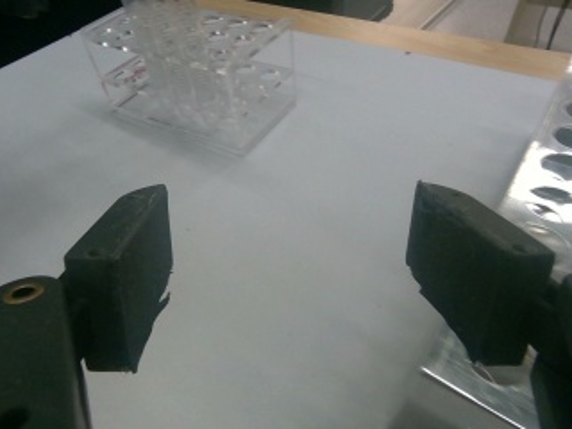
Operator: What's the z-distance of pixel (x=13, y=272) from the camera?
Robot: 23.5 centimetres
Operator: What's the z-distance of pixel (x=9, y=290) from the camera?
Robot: 6.6 centimetres
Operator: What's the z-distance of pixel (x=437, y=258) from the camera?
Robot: 9.3 centimetres
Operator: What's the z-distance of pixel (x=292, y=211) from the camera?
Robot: 25.7 centimetres
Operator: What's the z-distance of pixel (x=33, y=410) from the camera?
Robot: 4.5 centimetres
